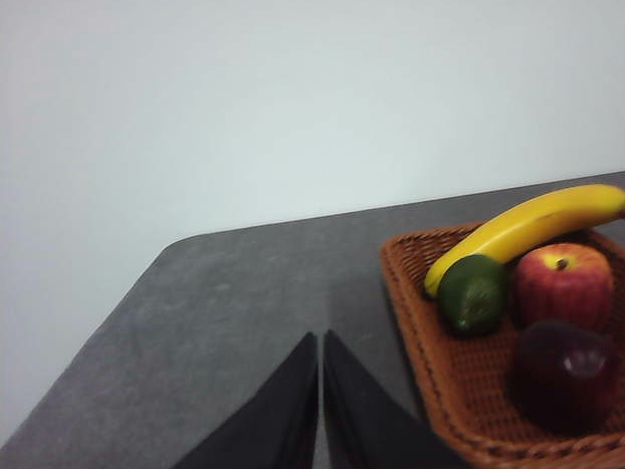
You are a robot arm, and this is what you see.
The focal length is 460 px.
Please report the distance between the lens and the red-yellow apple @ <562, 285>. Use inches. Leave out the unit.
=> 12.8
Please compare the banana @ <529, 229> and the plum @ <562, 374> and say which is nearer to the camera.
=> plum
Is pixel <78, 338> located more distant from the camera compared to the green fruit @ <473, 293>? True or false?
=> True.
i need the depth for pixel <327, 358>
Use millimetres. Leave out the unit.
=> 107
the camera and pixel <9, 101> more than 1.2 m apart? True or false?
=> False.
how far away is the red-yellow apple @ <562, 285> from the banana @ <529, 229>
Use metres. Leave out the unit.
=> 0.096
